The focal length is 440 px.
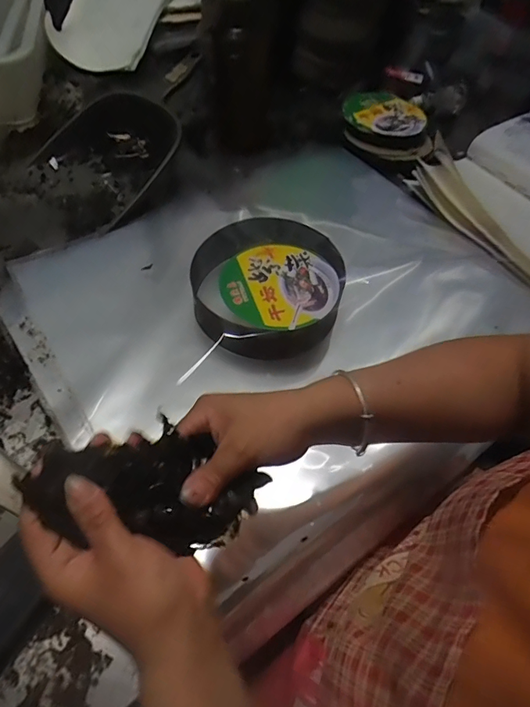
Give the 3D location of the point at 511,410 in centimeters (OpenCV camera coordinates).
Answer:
(18.9, 4.4, 34.1)

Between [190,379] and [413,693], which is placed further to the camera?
[190,379]

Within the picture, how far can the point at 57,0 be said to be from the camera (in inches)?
48.90

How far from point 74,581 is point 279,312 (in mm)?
333

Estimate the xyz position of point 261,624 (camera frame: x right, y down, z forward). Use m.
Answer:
(-0.003, 0.260, 0.425)

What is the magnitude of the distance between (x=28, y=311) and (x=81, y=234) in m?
0.15

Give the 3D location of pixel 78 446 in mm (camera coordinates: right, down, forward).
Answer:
(-195, 97, 465)

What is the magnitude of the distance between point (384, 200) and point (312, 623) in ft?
2.01

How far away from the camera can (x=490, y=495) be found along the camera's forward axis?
0.25m

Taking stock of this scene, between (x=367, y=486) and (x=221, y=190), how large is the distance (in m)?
0.51

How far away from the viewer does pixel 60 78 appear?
2.880 ft

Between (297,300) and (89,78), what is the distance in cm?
72.4

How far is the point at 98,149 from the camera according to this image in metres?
0.75

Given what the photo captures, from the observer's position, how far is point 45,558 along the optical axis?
0.25 meters

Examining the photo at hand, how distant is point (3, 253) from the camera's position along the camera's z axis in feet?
2.03

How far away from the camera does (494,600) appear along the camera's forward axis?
0.22 m

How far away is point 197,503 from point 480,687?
6.83 inches

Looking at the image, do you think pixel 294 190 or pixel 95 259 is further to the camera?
pixel 294 190

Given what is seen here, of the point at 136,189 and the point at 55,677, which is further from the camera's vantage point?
the point at 136,189

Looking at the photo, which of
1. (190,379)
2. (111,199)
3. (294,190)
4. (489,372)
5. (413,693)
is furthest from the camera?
(294,190)

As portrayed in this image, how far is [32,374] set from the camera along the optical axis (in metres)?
0.50

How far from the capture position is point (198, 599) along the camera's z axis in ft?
0.83

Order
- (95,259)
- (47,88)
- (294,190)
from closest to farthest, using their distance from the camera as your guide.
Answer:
(95,259), (294,190), (47,88)
